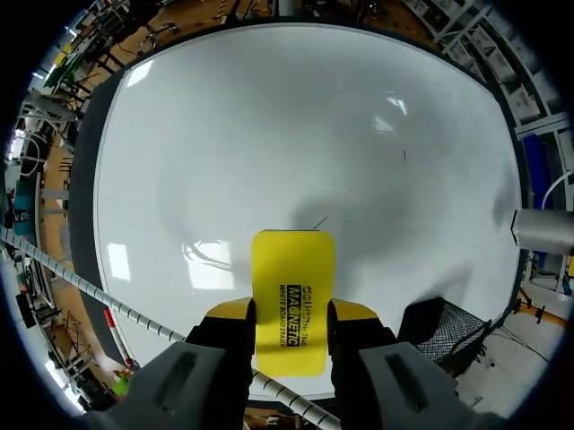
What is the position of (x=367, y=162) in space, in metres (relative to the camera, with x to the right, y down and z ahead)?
(0.079, -0.060, 0.181)

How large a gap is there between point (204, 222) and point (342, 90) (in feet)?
0.703

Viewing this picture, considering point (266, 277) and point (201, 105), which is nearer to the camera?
point (266, 277)

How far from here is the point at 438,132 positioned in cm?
18.1

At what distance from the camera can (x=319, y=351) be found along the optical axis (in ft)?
0.329

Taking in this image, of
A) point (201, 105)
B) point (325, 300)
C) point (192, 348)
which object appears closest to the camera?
point (192, 348)

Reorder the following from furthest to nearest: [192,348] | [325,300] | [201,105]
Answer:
[201,105] > [325,300] > [192,348]

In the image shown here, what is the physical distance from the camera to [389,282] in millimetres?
184

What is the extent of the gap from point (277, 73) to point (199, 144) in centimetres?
12.5

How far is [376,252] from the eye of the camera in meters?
0.183

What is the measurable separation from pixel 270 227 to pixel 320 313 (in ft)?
0.330

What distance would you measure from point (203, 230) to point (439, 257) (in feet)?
0.927

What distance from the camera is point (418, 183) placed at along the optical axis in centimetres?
18.2

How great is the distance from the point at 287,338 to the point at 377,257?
0.129m

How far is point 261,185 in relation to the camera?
0.591ft

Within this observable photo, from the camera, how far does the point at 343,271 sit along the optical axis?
18.3 centimetres

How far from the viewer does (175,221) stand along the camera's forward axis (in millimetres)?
180

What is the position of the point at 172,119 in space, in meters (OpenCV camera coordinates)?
(-0.148, -0.124, 0.177)

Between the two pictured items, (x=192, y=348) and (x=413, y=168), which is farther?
(x=413, y=168)

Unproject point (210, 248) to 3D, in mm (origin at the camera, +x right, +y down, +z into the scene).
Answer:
(-84, 30, 181)

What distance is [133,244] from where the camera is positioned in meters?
0.179

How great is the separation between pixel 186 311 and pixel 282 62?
0.329 meters
